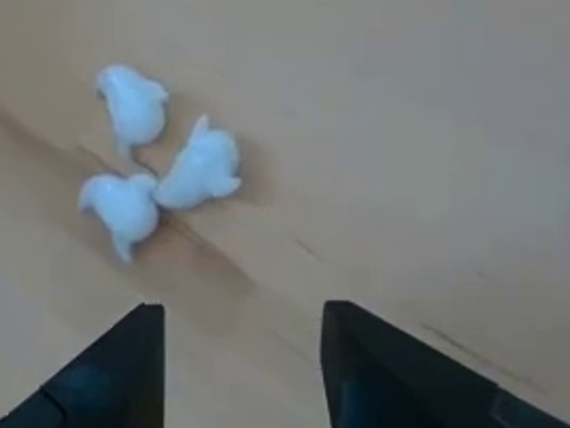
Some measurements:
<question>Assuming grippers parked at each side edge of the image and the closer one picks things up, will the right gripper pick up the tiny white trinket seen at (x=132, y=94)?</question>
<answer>no</answer>
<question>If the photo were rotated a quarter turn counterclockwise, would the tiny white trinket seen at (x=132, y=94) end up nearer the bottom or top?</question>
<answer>bottom</answer>
